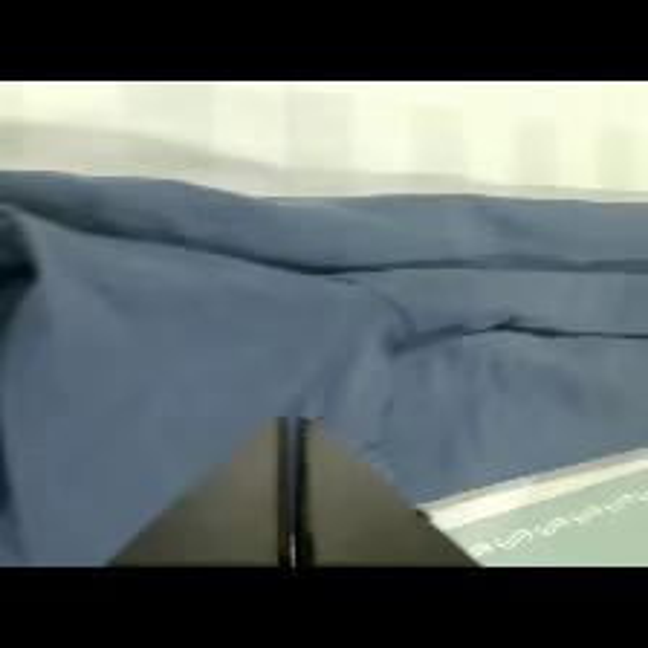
| distance from camera to point (452, 423) | 38.3 cm |
| depth of point (626, 357) | 46.1 cm |
| point (39, 435) range from camera | 26.8 cm |
| point (374, 209) depth from viewpoint | 34.9 cm |
